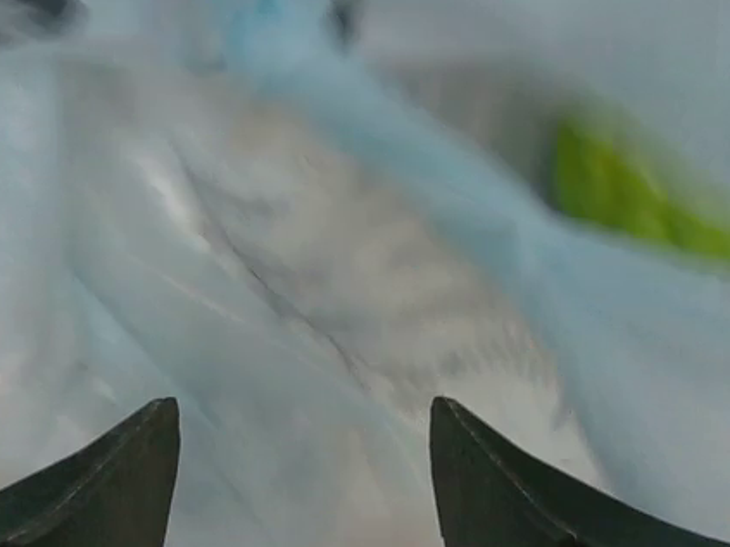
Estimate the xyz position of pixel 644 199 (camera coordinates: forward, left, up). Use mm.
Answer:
(248, -97, 25)

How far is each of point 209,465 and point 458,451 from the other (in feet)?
0.36

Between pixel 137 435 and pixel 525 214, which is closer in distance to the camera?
pixel 137 435

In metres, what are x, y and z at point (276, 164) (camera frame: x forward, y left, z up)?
(0.219, 0.029, 0.035)

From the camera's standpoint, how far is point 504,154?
0.24 metres

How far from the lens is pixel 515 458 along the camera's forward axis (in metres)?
0.11

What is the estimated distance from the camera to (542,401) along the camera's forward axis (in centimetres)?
23.4

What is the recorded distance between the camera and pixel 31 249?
7.86 inches

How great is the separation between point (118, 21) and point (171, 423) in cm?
13.7

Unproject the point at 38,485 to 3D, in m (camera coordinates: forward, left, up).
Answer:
(0.089, 0.046, -0.030)

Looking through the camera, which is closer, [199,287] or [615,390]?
[199,287]

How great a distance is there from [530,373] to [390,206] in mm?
74

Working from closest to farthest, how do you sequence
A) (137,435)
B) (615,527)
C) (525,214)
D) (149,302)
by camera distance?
(615,527) < (137,435) < (149,302) < (525,214)

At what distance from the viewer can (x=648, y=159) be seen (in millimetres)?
250

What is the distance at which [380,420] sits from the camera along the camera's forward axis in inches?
8.68

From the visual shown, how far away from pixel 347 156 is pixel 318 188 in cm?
1.5

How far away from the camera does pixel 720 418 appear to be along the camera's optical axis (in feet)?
0.82

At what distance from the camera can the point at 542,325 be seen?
23.6 centimetres

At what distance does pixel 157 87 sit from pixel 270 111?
1.41 inches

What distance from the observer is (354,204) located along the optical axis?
0.735ft

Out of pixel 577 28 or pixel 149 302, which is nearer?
pixel 149 302

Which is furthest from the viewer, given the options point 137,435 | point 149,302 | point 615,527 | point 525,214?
point 525,214

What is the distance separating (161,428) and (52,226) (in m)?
0.10
